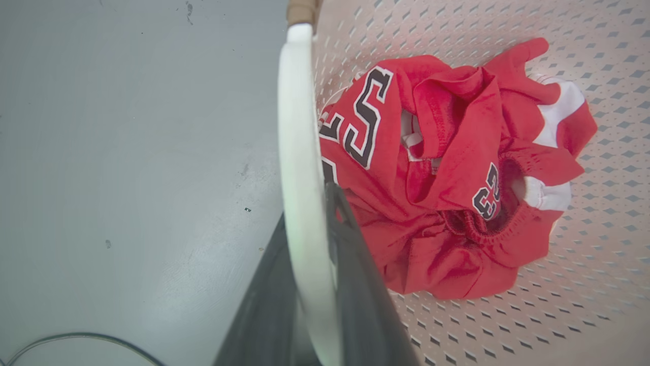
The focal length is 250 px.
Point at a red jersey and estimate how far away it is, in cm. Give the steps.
Location: (431, 178)
Edges: (448, 65), (481, 297)
Span in pixels = sqrt((481 - 448)^2 + (297 - 65)^2) = 234 px
Physical span ≈ 18.8 cm
Depth = focal length * physical span / span in pixels = 250 * 18.8 / 234 = 20.1 cm
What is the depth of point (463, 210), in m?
0.20
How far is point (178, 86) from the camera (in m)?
0.24
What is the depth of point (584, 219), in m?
0.23
